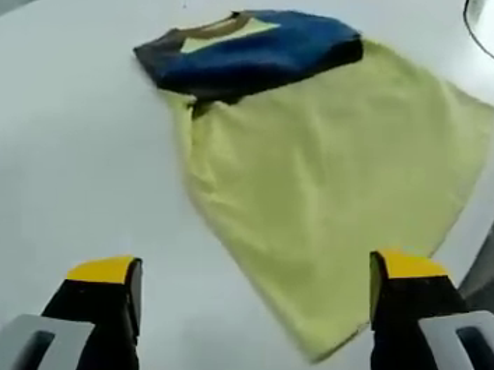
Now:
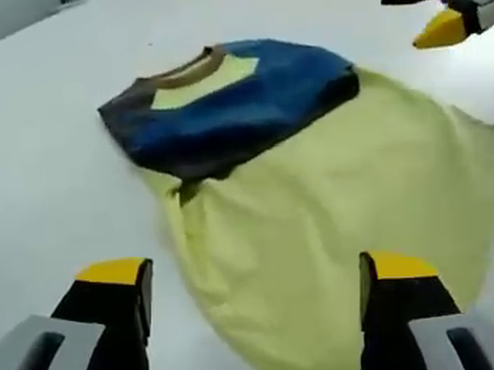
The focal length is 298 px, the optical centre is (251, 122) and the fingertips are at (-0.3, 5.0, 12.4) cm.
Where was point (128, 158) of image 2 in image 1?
[153, 82]
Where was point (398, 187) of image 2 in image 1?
[383, 133]
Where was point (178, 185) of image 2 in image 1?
[193, 100]
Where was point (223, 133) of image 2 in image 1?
[238, 69]
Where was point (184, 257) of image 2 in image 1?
[186, 157]
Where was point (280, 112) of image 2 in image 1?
[290, 60]
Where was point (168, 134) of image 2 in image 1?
[191, 66]
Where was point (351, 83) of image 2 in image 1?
[356, 48]
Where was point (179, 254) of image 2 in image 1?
[183, 154]
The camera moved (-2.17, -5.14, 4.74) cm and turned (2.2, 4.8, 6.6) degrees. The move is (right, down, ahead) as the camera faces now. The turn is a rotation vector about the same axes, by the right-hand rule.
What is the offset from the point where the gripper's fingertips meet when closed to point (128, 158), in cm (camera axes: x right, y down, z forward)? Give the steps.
In image 1: (153, 82)
Lens distortion: too large to triangulate
Estimated depth ~ 27.7 cm
Right of the camera ~ -12.3 cm
Down from the camera ~ 3.6 cm
From the fingertips = (right, down, depth) - fingertips = (-12.3, 3.6, 27.7) - (-0.3, 5.0, 12.4) = (-12.0, -1.4, 15.3) cm
Between the fingers? no
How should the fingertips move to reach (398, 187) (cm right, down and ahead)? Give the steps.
In image 1: (383, 133)
Lens distortion: too large to triangulate
Estimated depth ~ 23.6 cm
Right of the camera ~ 12.9 cm
Down from the camera ~ 5.7 cm
From the fingertips = (right, down, depth) - fingertips = (12.9, 5.7, 23.6) - (-0.3, 5.0, 12.4) = (13.2, 0.7, 11.2) cm
Between the fingers? no
